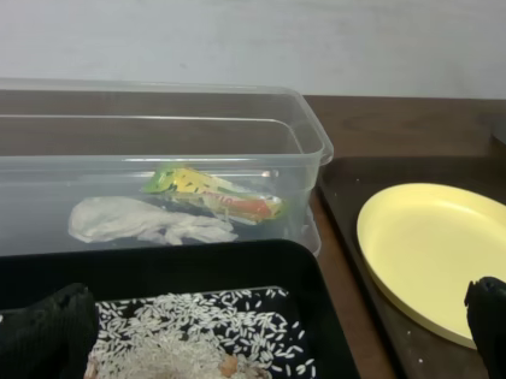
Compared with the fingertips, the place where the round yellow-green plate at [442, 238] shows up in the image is higher.
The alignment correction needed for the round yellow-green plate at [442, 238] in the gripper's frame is 15cm to the right and 15cm down.
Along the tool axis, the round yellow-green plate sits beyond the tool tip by 22cm.
